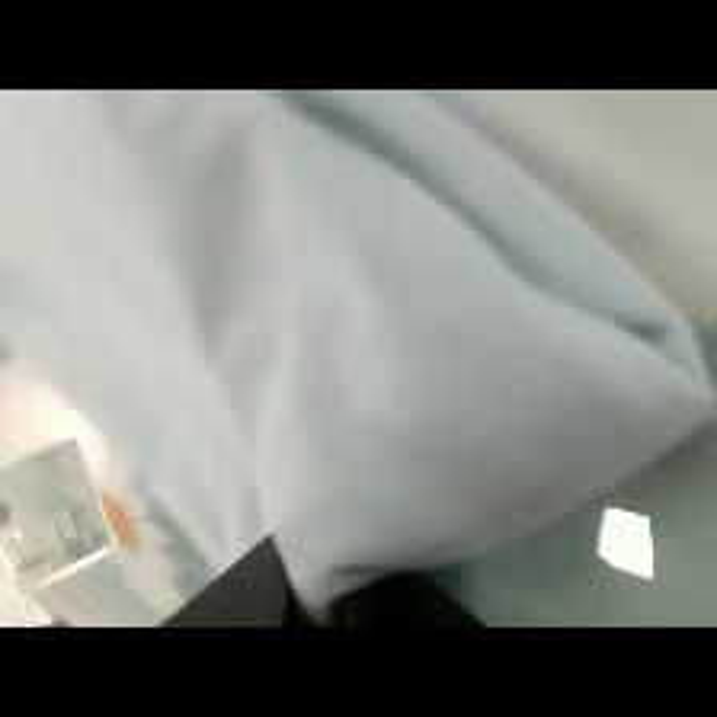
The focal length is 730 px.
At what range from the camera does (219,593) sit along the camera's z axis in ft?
0.468
